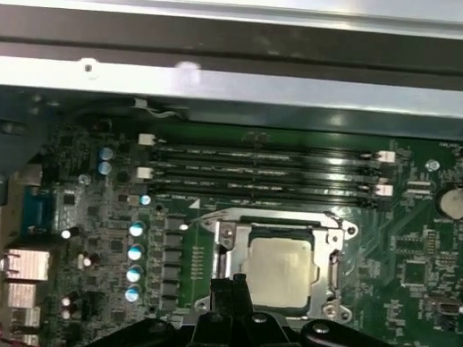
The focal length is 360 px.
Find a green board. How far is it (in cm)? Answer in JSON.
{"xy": [424, 275], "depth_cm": 23.2}
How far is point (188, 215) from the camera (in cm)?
23.0
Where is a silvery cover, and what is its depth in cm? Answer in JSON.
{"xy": [336, 239], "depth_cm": 22.6}
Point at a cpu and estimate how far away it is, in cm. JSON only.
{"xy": [281, 263], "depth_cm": 22.2}
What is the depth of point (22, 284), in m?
0.200
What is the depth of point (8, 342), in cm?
20.4
